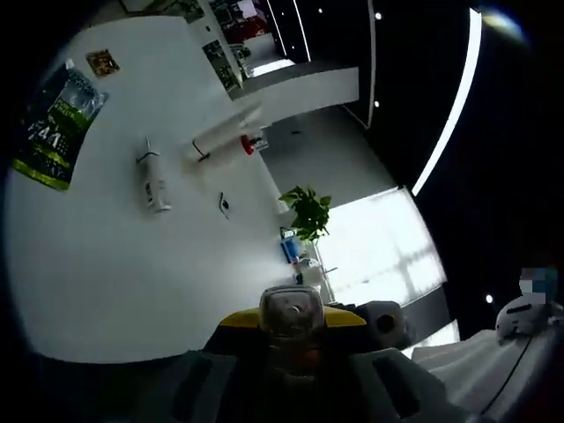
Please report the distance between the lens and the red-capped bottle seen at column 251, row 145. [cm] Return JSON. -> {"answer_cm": 35.1}
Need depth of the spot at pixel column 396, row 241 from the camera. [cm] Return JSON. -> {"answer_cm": 243.9}
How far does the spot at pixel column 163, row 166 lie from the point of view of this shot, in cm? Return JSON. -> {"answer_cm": 24.2}
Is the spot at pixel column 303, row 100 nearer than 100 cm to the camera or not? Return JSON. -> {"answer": false}
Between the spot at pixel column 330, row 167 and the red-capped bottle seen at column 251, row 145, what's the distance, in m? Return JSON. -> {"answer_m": 2.837}
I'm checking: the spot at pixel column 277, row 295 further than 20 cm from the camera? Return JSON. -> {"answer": false}
